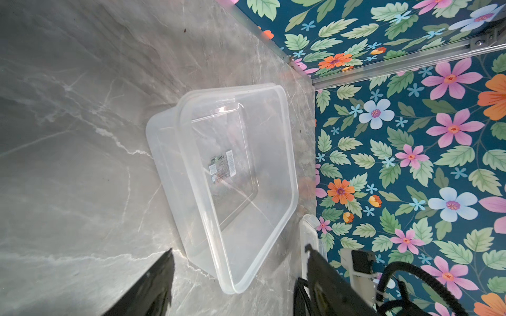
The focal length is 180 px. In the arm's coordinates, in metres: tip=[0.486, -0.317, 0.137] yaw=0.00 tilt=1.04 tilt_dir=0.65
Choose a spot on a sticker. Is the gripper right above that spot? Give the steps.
Sticker: pixel (222, 167)
Where the gripper would land: (144, 224)
Error right in the picture ≈ 0.098 m
Error up in the picture ≈ 0.052 m
Picture right, in the arm's axes = (cos(yaw), sin(yaw)) = (cos(0.00), sin(0.00)) = (1.000, 0.000)
Picture up, in the arm's axes = (-sin(yaw), cos(yaw)) = (0.000, 1.000)
Move = error right · picture right + error up · picture up = 0.098 · (1.000, 0.000) + 0.052 · (0.000, 1.000) = (0.098, 0.052) m
Target = tip + move = (0.486, -0.317) + (0.098, 0.052) = (0.584, -0.265) m
Distance to move = √(0.098² + 0.052²) = 0.111 m
Lined up (within 0.02 m)? 0.111 ≥ 0.02, so no
